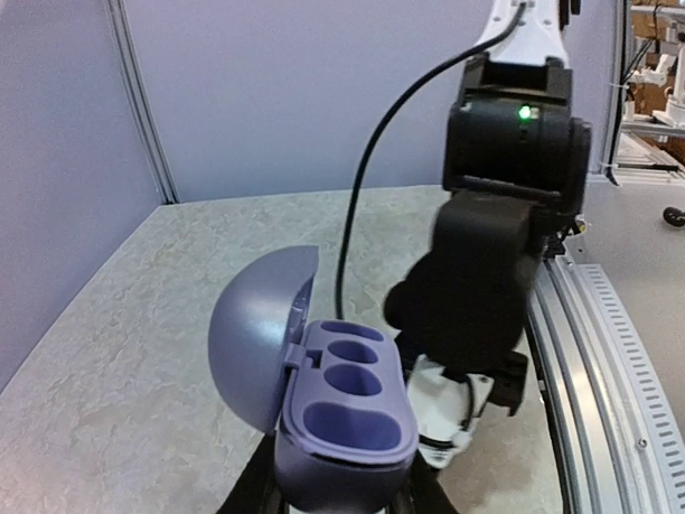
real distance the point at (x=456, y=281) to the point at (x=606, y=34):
74.6 centimetres
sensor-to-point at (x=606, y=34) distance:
53.0 centimetres
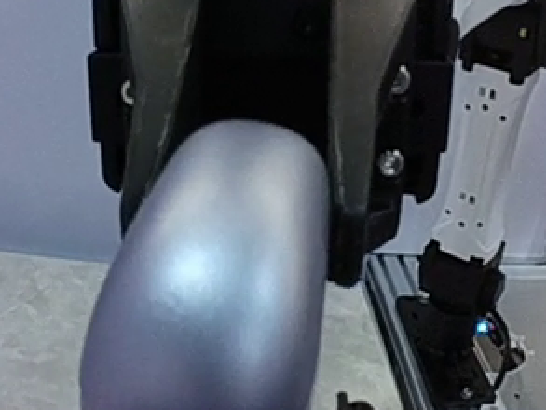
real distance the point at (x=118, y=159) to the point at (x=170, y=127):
7.7 centimetres
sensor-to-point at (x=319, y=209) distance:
8.6 centimetres
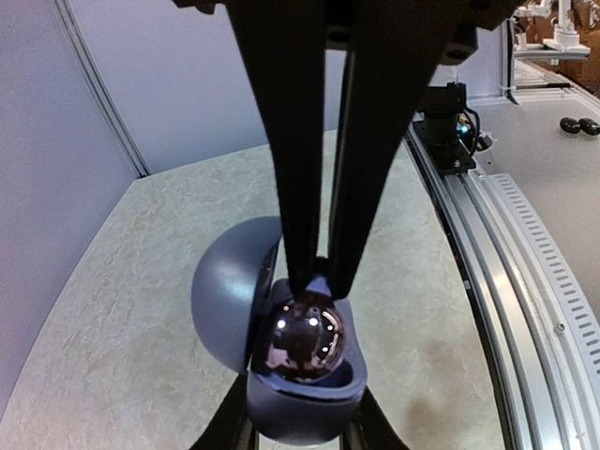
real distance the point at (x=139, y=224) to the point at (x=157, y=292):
23.3 centimetres
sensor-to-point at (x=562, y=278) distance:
28.0 centimetres
